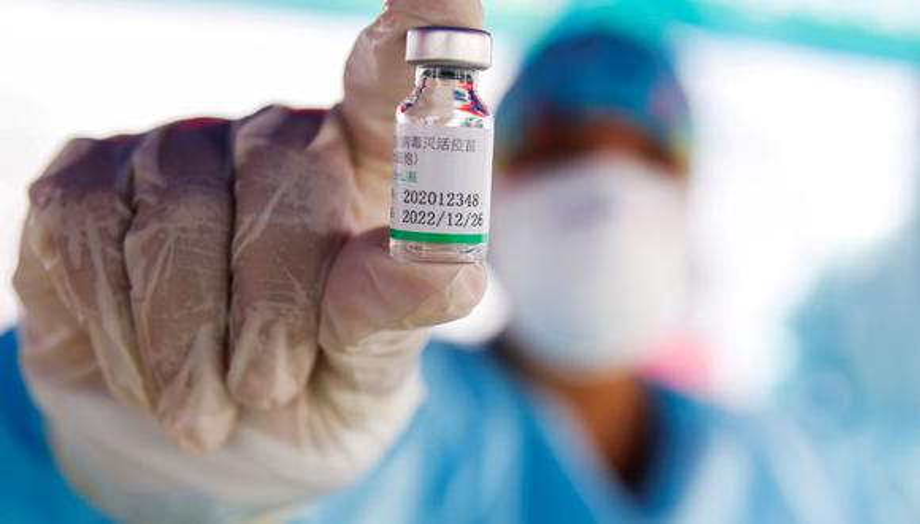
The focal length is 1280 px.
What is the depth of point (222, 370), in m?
0.234
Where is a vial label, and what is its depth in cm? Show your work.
Pixel: (441, 184)
Opposite edges: (440, 242), (443, 127)
Size in the image = sqrt((443 - 440)**2 + (242 - 127)**2) = 115 px
Actual size ~ 1.8 cm
Distance = focal length * actual size / size in the image = 1280 * 1.8 / 115 = 20.0 cm
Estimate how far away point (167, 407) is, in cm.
23.4
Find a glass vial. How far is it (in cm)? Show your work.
Pixel: (443, 150)
Opposite edges: (437, 261), (449, 27)
Size in the image = sqrt((449 - 437)**2 + (261 - 27)**2) = 234 px
Actual size ~ 3.7 cm
Distance = focal length * actual size / size in the image = 1280 * 3.7 / 234 = 20.2 cm
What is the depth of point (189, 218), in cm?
22.8
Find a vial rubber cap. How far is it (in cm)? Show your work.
Pixel: (449, 46)
Opposite edges: (406, 43), (490, 50)
Size in the image = sqrt((490 - 406)**2 + (50 - 43)**2) = 84 px
Actual size ~ 1.3 cm
Distance = focal length * actual size / size in the image = 1280 * 1.3 / 84 = 19.8 cm
